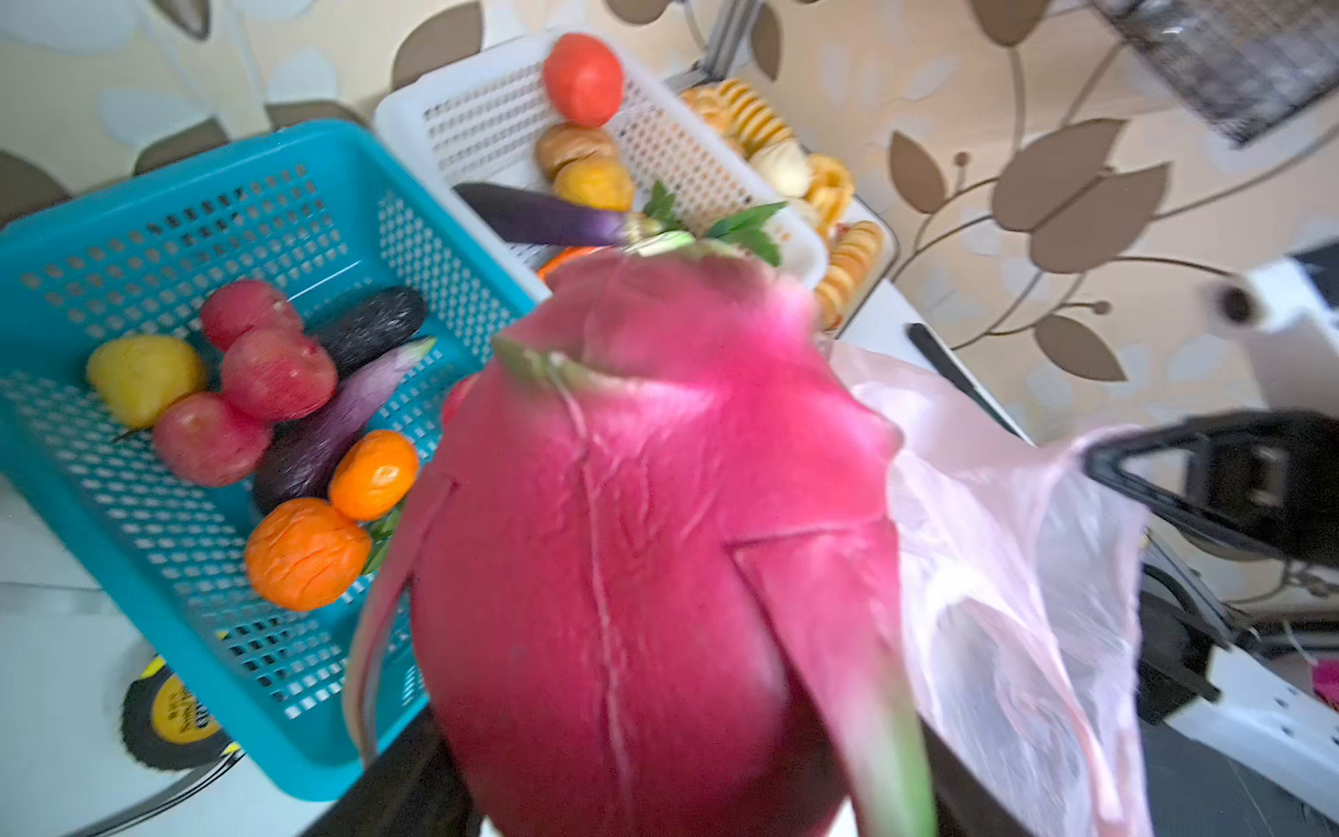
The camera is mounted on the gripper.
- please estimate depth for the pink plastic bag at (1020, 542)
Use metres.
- approximately 0.253 m
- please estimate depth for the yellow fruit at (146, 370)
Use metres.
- approximately 0.300 m
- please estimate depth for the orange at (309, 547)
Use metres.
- approximately 0.281 m
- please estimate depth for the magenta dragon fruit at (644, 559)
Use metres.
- approximately 0.059 m
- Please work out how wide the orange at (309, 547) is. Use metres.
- approximately 0.062 m
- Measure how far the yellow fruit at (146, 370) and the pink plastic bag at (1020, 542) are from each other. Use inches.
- approximately 21.1 in
